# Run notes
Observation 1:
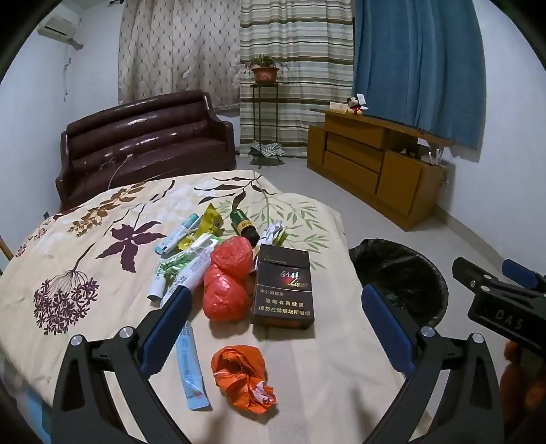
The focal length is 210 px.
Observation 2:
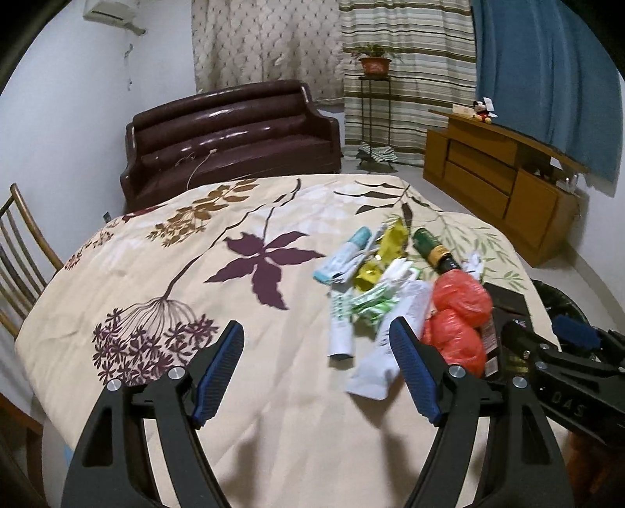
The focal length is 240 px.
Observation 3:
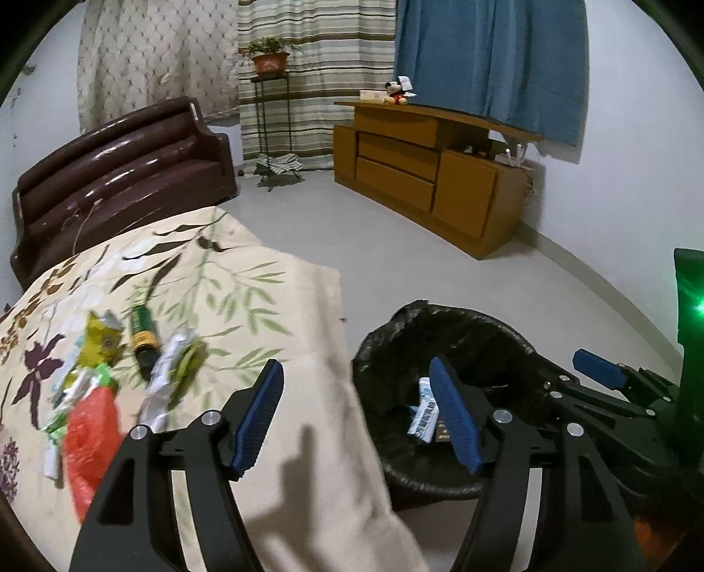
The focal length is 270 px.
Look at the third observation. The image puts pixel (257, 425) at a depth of 8 centimeters.
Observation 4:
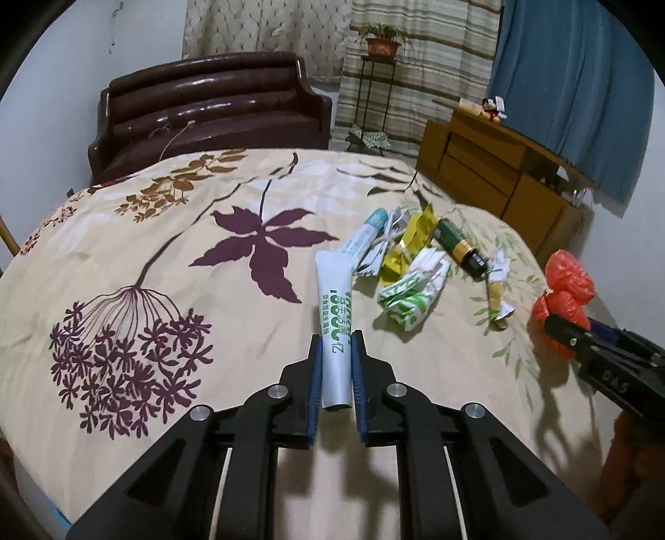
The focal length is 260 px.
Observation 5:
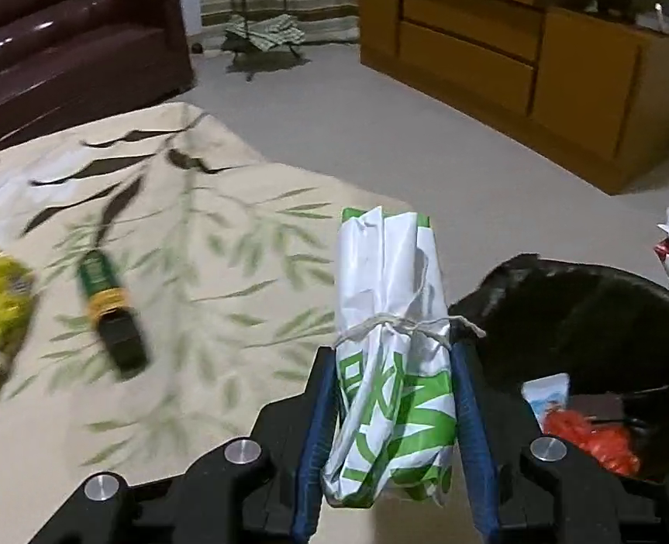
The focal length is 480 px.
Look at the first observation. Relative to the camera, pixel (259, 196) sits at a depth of 41 centimeters.
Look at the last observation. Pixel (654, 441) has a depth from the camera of 33 centimeters.
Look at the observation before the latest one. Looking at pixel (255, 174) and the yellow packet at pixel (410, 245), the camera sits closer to the yellow packet at pixel (410, 245).
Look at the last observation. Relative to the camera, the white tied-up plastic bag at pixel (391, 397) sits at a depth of 10 centimeters.
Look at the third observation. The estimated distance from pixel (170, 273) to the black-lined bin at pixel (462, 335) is 37 centimeters.
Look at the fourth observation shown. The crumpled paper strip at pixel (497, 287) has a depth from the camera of 20 centimeters.
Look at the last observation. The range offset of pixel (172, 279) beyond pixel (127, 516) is 18 centimeters.
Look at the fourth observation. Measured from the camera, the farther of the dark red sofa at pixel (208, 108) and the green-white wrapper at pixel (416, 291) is the dark red sofa.
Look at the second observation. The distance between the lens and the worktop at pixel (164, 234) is 33 centimeters.
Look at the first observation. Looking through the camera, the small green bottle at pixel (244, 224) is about 29 centimeters away.
